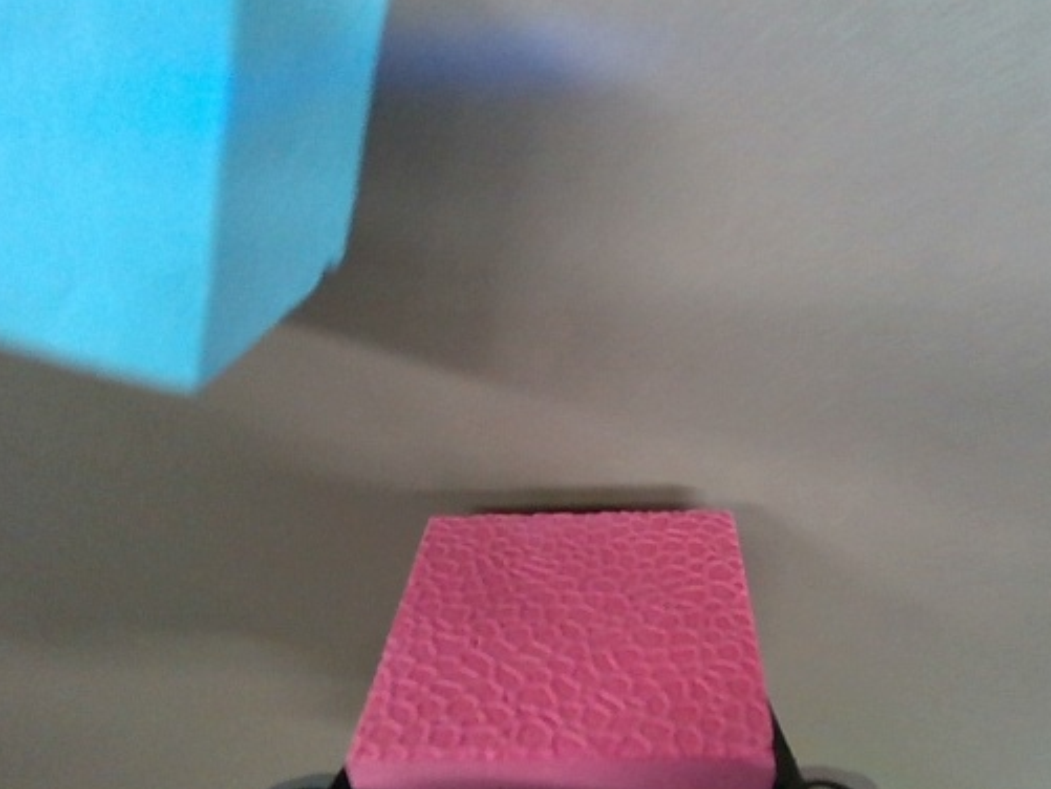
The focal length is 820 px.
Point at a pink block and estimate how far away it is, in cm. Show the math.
Pixel: (561, 754)
Edge pixels: (363, 716), (768, 716)
Span in pixels = 768 - 363 = 405 px
Real span: about 5.9 cm
Depth = focal length * real span / span in pixels = 820 * 5.9 / 405 = 11.9 cm
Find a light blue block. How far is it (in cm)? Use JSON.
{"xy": [164, 70], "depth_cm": 8.1}
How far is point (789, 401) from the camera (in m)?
0.17
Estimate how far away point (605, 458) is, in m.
0.17
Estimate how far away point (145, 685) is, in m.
0.20
